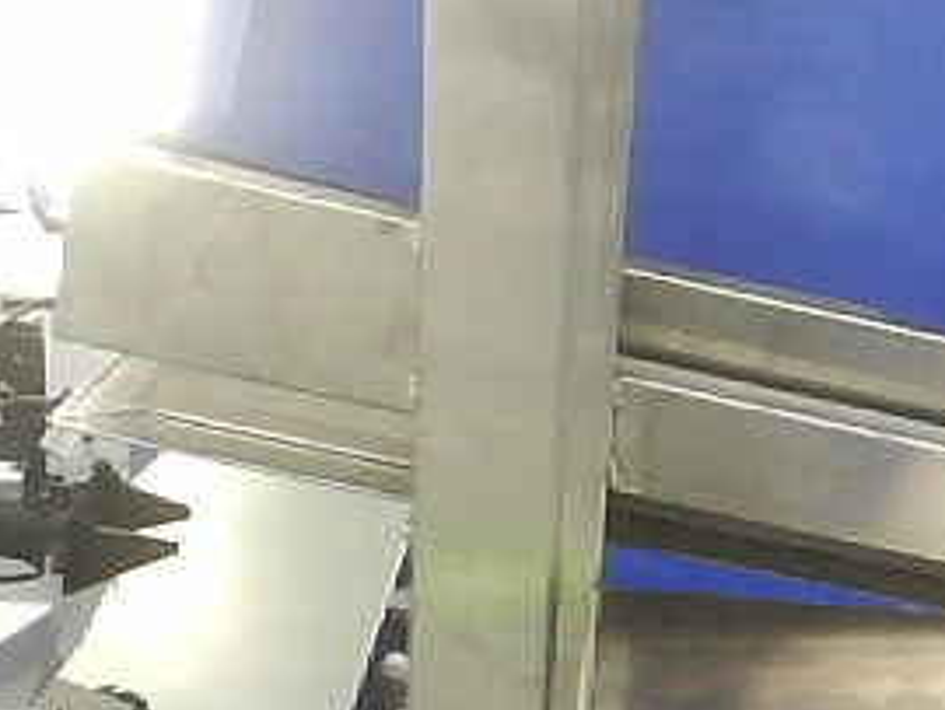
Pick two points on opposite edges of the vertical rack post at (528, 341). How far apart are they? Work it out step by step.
Physical span: about 6.0 cm
Opposite edges: (422, 336), (614, 346)
Apparent span = sqrt((614 - 422)^2 + (346 - 336)^2) = 192 px
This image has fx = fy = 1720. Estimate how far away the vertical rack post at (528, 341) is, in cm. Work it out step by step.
Depth = focal length * physical span / apparent span = 1720 * 6.0 / 192 = 53.8 cm
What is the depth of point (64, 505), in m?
1.19
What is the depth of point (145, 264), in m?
0.59
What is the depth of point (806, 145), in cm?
62.5
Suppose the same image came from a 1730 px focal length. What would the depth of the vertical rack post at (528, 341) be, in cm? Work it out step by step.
Depth = focal length * physical span / apparent span = 1730 * 6.0 / 192 = 54.1 cm
